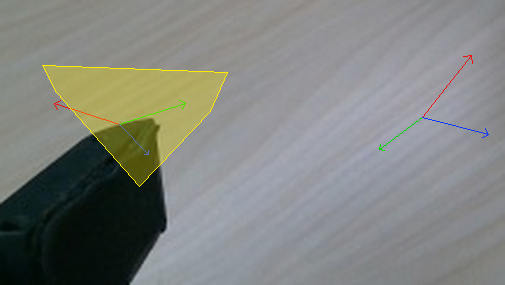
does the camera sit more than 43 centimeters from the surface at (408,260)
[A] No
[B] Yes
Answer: [A] No
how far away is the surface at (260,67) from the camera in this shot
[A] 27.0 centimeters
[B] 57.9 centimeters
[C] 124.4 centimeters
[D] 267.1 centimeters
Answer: [A] 27.0 centimeters
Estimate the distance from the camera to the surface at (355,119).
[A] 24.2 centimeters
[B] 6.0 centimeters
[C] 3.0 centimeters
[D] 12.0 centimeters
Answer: [A] 24.2 centimeters
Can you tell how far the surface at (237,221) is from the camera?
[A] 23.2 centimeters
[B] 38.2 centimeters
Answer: [A] 23.2 centimeters
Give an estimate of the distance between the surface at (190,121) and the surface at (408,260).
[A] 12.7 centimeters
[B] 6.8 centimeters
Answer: [A] 12.7 centimeters
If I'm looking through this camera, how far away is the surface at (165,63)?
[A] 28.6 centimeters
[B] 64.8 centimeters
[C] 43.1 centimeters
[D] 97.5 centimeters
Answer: [A] 28.6 centimeters
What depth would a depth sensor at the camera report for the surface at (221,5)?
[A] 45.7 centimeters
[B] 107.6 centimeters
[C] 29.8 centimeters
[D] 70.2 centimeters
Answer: [C] 29.8 centimeters
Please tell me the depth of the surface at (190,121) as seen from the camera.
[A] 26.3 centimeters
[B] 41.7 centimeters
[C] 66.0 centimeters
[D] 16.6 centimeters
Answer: [A] 26.3 centimeters
